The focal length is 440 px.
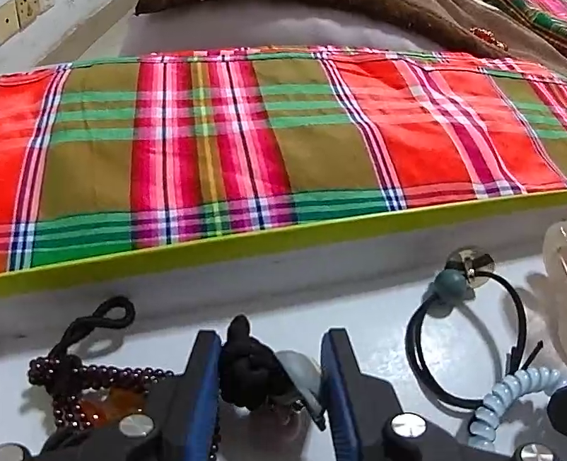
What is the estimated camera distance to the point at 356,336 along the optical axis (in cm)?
14.7

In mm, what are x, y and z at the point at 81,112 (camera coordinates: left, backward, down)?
(101, -196, -60)

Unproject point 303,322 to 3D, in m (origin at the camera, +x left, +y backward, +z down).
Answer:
(-0.007, -0.148, 0.032)

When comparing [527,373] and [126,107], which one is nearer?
[527,373]

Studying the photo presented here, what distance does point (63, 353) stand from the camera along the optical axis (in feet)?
0.377

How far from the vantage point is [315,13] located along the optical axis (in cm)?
34.0

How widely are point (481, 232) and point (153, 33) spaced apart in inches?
12.71

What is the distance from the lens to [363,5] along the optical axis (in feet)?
1.118

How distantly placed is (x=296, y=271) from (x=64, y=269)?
0.245 ft

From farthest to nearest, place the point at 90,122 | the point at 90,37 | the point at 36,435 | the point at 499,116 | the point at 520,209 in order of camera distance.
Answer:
the point at 90,37, the point at 499,116, the point at 90,122, the point at 520,209, the point at 36,435

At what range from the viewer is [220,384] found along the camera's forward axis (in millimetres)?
118

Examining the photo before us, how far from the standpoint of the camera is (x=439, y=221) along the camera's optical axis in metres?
0.153

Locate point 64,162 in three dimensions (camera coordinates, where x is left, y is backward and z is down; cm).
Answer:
(9.8, -17.6, -3.0)

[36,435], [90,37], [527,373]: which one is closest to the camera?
[36,435]

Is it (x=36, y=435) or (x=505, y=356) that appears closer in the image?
(x=36, y=435)

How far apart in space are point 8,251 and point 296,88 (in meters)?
0.169

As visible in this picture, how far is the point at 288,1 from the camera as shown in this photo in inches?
13.41

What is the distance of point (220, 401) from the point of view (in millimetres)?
126

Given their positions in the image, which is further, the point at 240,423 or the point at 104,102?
the point at 104,102

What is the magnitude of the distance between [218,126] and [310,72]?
0.076 meters

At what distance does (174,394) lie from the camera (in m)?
0.089

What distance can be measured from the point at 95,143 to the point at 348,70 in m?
0.159

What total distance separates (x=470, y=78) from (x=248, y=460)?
0.285 meters
